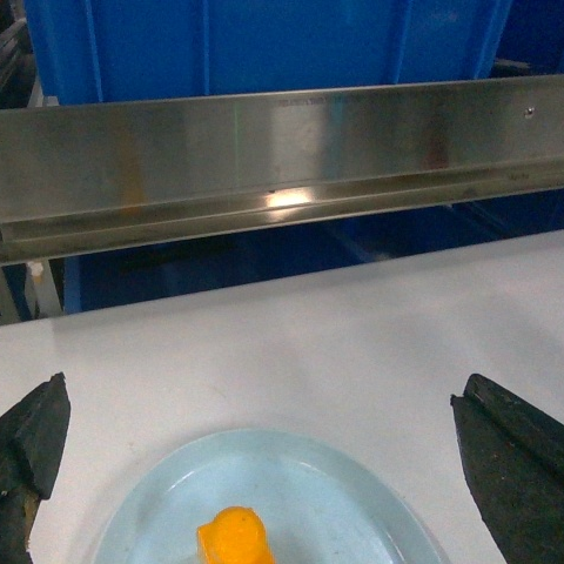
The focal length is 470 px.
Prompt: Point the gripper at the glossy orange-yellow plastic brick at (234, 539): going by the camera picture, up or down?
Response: down

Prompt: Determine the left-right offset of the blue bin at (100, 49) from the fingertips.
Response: left by 7.7 centimetres

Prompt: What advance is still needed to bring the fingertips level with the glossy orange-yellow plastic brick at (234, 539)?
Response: 5.1 centimetres

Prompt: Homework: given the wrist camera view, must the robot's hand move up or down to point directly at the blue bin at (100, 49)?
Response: up

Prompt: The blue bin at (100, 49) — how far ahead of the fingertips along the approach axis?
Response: 23.9 centimetres

